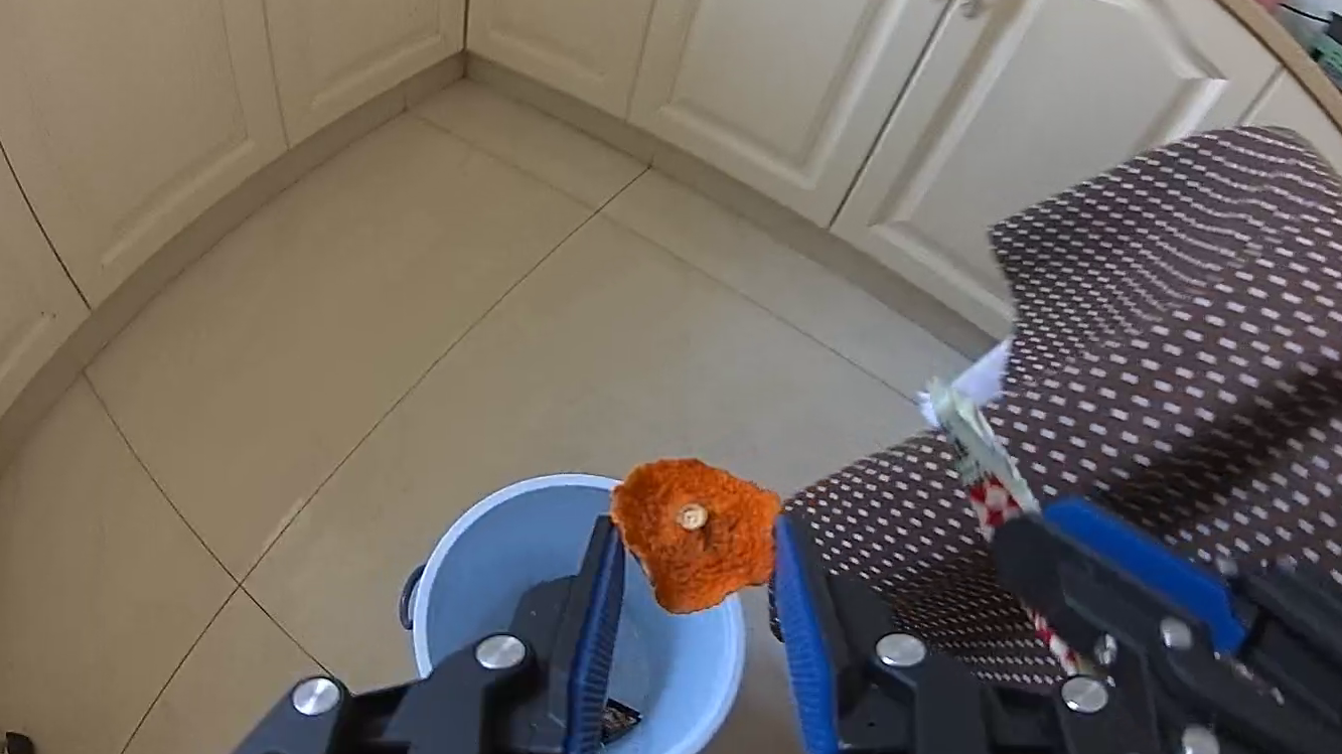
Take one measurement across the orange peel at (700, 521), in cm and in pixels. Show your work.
True span: about 3.1 cm
Endpoints: (672, 458), (733, 594)
Span in the image = sqrt((733 - 672)^2 + (594 - 458)^2) = 149 px
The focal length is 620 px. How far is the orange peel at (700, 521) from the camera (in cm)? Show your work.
Distance from the camera = focal length * true span / span in the image = 620 * 3.1 / 149 = 12.9 cm
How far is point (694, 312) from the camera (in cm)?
92.0
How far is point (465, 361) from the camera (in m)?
0.78
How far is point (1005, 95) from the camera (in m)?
0.67
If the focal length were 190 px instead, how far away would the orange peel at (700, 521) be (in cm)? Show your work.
Distance from the camera = focal length * true span / span in the image = 190 * 3.1 / 149 = 4.0 cm
